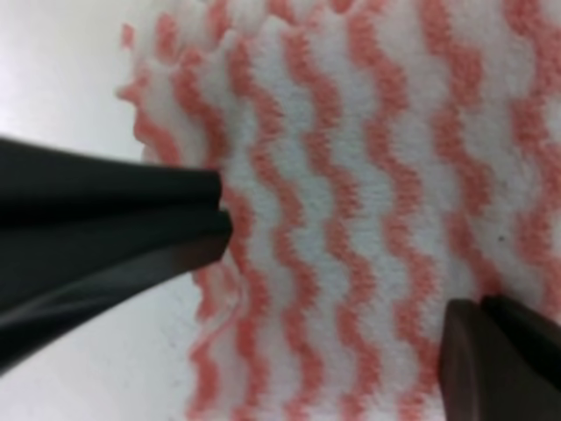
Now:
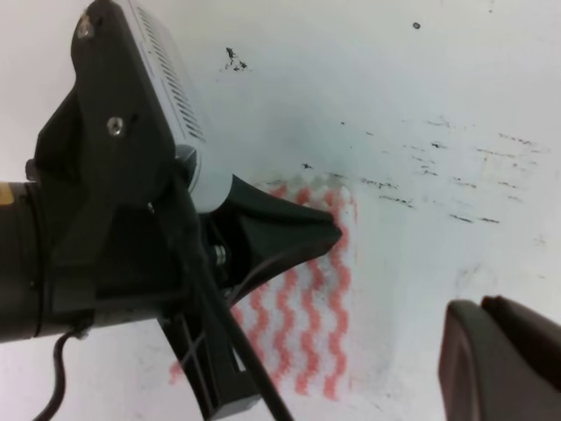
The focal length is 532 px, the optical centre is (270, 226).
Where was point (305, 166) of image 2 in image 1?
out of view
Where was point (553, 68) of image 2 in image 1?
out of view
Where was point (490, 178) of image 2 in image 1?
out of view
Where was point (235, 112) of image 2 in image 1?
out of view
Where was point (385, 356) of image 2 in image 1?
out of view
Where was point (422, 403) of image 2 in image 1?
out of view
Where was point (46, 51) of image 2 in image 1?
out of view
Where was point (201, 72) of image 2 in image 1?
out of view
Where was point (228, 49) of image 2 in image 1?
out of view
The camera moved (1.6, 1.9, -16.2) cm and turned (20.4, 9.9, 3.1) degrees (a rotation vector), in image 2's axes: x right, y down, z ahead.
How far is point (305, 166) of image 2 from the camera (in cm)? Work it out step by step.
Same point in image 1: out of view, so can't triangulate
Estimated depth ≈ 29.0 cm
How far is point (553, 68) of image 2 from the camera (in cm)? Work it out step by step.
Same point in image 1: out of view, so can't triangulate
Estimated depth ≈ 26.5 cm
